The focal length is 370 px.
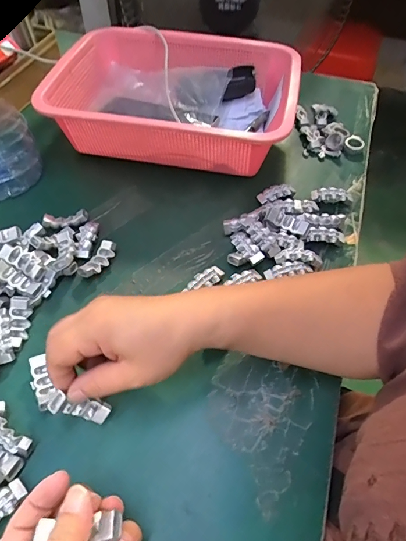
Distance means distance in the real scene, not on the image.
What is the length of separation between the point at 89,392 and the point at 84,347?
0.128ft

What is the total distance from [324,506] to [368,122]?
0.499 m

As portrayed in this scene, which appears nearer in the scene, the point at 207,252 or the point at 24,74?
the point at 207,252

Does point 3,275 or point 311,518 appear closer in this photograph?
point 311,518

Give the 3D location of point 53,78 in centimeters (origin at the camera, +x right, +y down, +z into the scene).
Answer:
(-18.4, -23.6, 45.9)

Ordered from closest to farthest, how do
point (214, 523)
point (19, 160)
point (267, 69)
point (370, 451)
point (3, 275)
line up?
point (370, 451)
point (214, 523)
point (3, 275)
point (19, 160)
point (267, 69)

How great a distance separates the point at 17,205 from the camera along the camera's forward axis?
1.499 ft

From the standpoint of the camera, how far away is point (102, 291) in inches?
14.82

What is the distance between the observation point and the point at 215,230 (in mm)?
428

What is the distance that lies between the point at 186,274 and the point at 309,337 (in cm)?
14.7

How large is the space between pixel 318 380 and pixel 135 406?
0.155 m

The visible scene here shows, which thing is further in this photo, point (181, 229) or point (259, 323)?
point (181, 229)

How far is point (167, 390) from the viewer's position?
0.314 m

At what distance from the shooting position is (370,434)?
9.63 inches

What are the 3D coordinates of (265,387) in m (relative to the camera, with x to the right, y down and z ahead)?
(0.053, 0.099, 0.318)

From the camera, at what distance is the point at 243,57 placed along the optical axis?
53.4cm

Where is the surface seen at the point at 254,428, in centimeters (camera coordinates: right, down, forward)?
(4.1, 12.6, 30.0)

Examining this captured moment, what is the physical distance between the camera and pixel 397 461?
203mm

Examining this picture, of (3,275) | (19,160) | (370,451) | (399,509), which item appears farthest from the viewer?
(19,160)

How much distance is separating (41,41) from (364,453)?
666mm

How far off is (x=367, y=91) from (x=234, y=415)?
0.539 metres

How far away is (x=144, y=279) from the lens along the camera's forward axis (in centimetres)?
38.3

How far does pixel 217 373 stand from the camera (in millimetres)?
328
